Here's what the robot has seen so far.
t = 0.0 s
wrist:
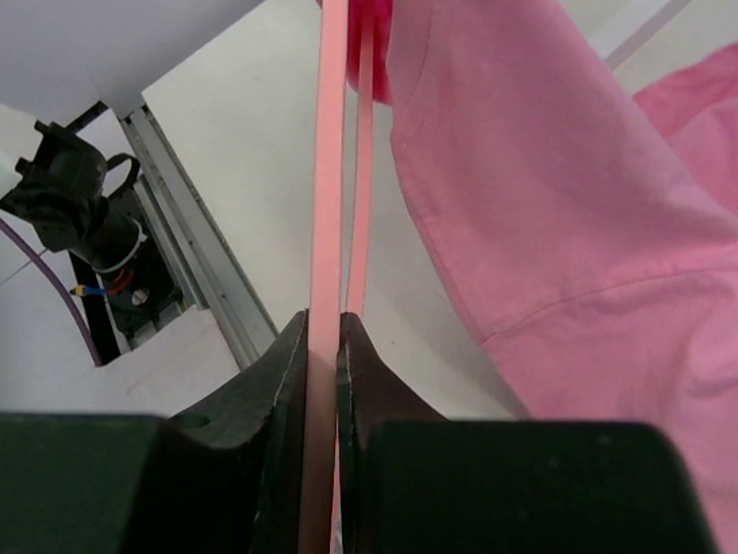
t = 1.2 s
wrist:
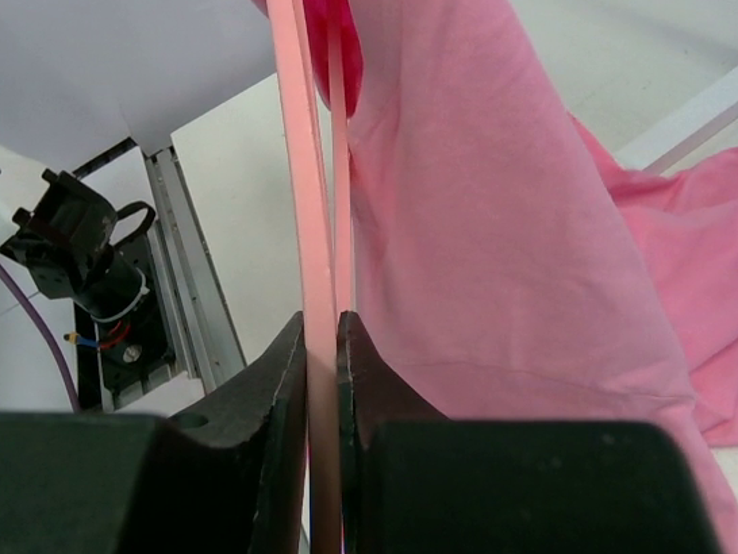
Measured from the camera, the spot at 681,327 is 350 millimeters away.
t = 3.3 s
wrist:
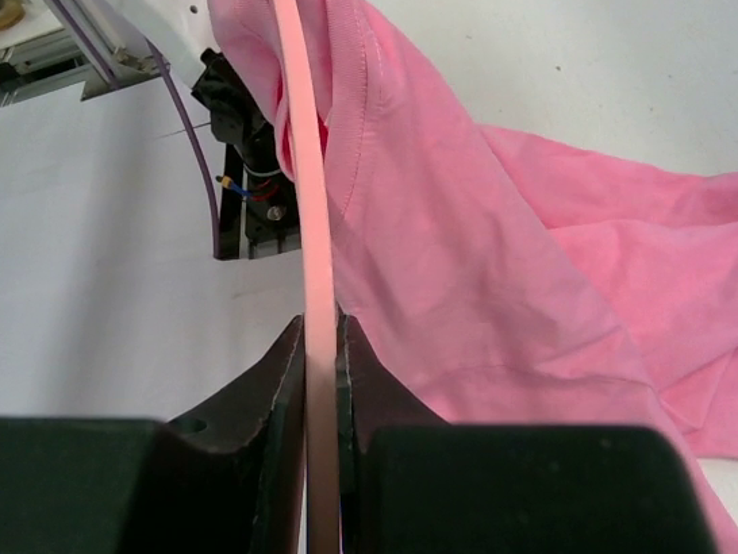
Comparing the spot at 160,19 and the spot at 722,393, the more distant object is the spot at 160,19.
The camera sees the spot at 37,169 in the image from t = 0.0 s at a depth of 417 millimeters.
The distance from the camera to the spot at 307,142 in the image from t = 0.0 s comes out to 549 millimeters.
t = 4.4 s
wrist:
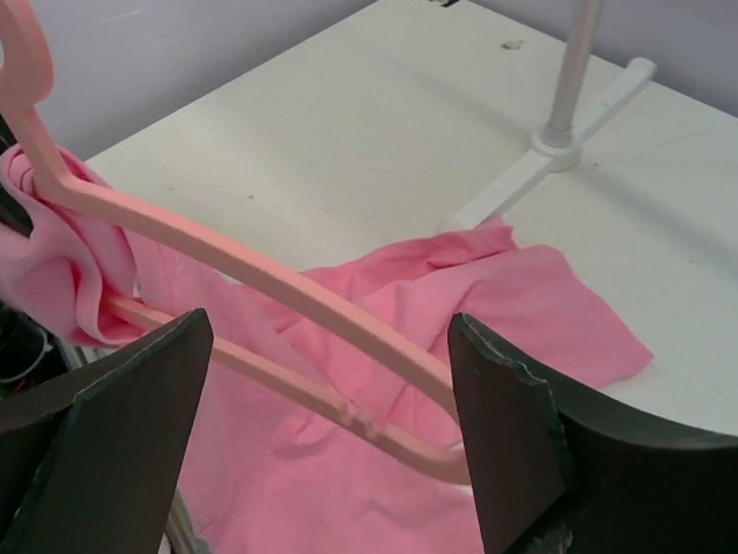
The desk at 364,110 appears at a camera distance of 728 millimeters.
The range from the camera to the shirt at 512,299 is 498 millimeters.
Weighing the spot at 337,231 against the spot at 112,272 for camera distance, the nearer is the spot at 112,272.
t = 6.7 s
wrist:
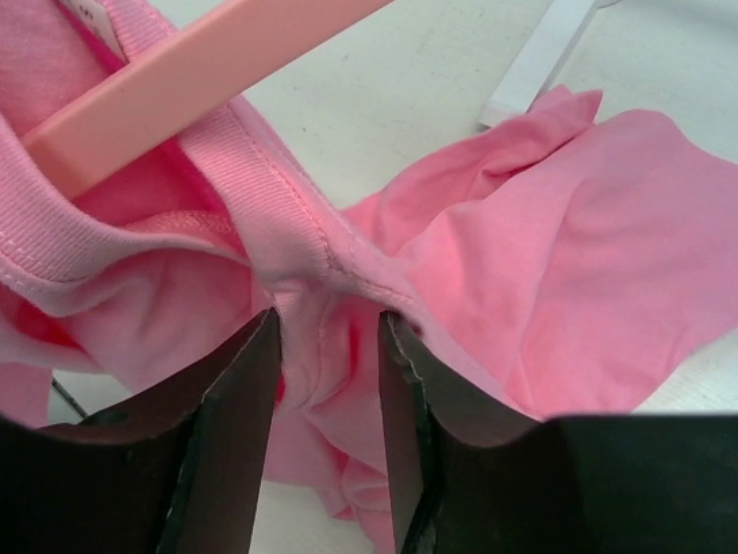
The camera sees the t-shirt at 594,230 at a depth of 328 millimeters.
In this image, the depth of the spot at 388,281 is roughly 140 millimeters.
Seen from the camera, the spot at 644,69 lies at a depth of 399 millimeters.
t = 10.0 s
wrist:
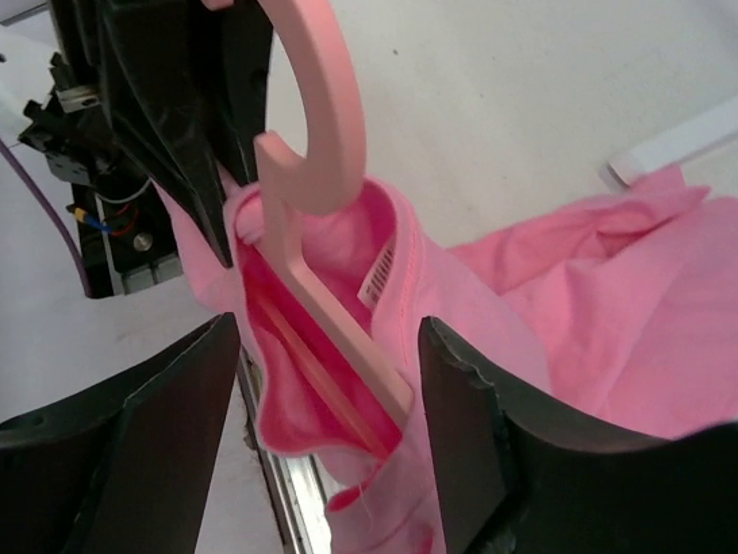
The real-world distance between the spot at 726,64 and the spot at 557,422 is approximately 573 millimeters.
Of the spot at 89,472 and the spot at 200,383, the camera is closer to the spot at 89,472.
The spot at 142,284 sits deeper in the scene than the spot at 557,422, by 423 millimeters.
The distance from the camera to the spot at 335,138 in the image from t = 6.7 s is 419 millimeters.
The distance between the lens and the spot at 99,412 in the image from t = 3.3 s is 459 millimeters.
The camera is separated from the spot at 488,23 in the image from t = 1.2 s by 196 millimeters.
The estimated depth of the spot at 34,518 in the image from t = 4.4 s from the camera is 68 millimeters.
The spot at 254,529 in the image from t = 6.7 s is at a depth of 308 millimeters.
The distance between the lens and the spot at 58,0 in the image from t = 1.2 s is 608 millimeters.
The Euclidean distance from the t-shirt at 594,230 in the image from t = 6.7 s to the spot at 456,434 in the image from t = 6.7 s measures 292 millimeters.
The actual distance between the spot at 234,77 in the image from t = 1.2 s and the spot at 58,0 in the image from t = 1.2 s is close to 235 millimeters.
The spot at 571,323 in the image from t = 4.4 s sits 497 millimeters from the camera.
